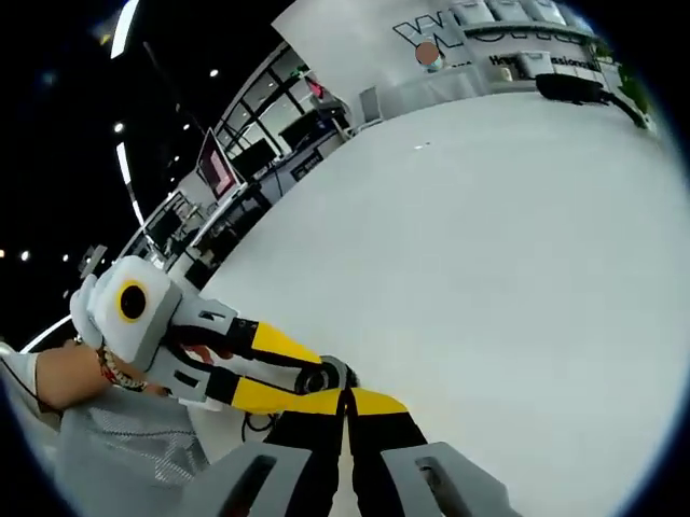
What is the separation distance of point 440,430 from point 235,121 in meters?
4.564

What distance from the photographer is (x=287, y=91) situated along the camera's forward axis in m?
2.467

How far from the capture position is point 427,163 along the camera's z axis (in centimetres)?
31.7

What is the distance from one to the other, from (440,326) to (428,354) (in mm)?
21

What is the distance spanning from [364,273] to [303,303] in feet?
0.238

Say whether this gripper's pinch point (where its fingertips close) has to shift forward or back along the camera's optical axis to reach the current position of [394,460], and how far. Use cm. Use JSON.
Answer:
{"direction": "back", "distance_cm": 7.7}

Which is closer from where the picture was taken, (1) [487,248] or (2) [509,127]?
(1) [487,248]

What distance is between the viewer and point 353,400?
0.303ft

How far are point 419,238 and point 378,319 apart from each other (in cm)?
9.1

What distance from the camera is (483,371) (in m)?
0.104

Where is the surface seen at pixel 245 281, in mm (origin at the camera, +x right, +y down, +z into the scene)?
(-176, 10, 367)

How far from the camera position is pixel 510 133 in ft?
0.861

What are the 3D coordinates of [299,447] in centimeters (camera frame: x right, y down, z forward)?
(-1.5, 5.4, 5.6)

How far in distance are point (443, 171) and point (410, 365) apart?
0.264 meters

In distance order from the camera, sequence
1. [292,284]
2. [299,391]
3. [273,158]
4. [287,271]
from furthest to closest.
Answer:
[273,158], [287,271], [292,284], [299,391]

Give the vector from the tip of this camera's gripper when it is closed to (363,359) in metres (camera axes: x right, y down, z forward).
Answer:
(0.008, -0.003, 0.027)

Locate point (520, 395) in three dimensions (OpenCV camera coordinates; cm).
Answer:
(9.1, 6.3, 8.1)

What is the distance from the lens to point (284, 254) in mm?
349

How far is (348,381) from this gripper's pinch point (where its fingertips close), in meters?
0.008

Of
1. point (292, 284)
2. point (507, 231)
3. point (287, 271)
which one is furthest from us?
point (287, 271)

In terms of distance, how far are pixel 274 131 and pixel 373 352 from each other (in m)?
4.022

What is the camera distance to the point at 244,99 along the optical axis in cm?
267.7

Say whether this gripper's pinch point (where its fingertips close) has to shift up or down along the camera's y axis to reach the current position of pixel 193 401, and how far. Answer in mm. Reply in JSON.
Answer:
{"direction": "down", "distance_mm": 20}

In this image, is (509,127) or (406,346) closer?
(406,346)

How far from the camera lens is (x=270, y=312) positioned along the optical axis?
25.7 centimetres

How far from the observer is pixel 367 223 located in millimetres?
279

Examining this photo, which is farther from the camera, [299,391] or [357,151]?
[357,151]
